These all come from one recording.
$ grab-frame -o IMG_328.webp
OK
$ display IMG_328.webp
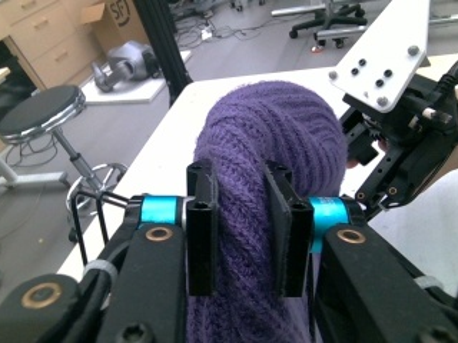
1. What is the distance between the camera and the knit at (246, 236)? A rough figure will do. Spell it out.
Nine centimetres
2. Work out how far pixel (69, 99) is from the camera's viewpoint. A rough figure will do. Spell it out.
One hundred four centimetres
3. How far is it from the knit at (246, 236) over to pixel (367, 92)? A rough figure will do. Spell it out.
Seventeen centimetres
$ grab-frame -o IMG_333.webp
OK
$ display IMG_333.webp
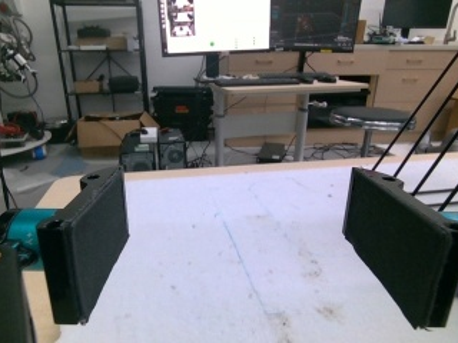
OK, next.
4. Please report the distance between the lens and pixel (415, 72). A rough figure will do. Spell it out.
Two hundred eighty-two centimetres
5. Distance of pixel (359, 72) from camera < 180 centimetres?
No
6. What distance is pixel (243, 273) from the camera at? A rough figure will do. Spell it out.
Twenty-six centimetres
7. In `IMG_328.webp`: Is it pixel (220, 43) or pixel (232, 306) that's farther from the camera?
Pixel (220, 43)
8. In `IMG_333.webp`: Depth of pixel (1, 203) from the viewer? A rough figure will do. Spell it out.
One hundred seventy-two centimetres
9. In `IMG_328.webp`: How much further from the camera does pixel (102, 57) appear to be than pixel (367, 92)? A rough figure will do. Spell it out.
Two hundred seventy-nine centimetres
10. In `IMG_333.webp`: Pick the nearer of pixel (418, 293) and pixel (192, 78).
Pixel (418, 293)
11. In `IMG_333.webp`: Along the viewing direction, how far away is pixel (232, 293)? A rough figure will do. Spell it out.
Twenty-four centimetres
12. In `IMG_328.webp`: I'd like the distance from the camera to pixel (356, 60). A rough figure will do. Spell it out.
Twenty-two centimetres
